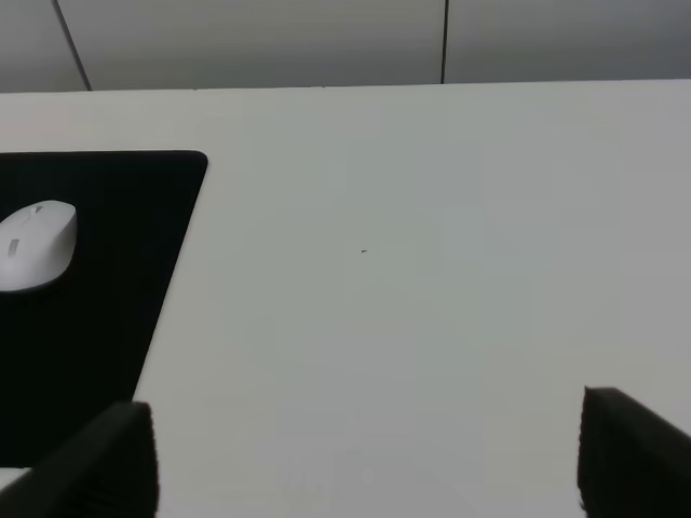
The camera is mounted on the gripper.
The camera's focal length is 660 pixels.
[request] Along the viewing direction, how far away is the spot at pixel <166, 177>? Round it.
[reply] 59 cm
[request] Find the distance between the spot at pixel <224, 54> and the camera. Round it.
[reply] 74 cm
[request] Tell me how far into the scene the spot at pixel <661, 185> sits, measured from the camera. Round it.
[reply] 56 cm
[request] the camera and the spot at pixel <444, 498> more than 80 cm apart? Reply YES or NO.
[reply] NO
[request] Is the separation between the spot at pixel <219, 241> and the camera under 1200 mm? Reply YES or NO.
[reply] YES
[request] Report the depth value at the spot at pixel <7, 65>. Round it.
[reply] 76 cm
